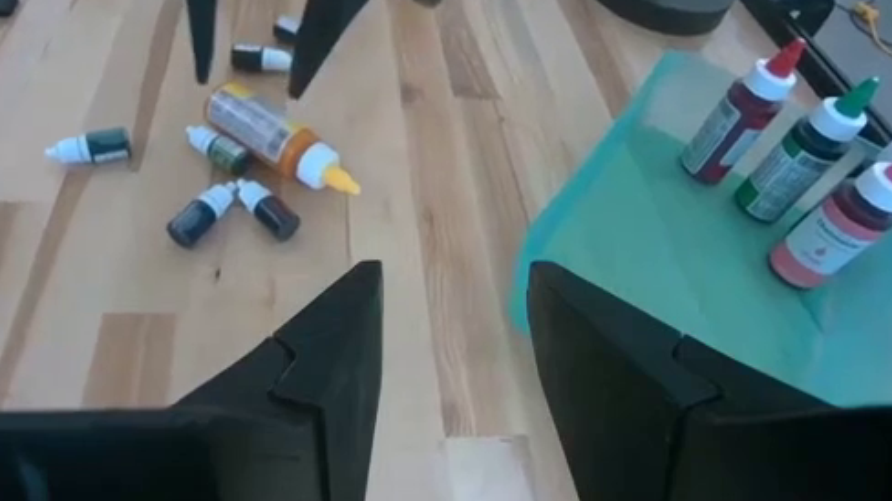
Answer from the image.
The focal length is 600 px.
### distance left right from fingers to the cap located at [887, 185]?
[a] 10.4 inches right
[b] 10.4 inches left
a

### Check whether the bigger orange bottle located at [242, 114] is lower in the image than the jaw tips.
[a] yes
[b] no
b

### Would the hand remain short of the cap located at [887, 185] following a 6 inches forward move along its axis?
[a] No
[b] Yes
b

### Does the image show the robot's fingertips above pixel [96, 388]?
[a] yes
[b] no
a

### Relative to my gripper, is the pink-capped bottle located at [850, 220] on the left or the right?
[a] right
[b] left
a

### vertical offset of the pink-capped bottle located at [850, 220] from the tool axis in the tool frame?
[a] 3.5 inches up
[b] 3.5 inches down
b

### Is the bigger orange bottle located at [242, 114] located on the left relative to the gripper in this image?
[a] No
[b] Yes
b

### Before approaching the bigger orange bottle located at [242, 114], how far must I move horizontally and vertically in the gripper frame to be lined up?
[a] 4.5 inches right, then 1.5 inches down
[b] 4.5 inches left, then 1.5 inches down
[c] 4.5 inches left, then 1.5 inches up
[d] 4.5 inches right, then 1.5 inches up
b

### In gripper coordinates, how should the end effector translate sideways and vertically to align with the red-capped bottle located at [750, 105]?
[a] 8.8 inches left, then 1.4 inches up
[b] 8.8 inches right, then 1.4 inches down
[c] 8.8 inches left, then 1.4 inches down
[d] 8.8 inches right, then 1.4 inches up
b

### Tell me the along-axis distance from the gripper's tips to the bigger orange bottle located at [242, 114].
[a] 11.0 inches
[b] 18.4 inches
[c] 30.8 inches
a

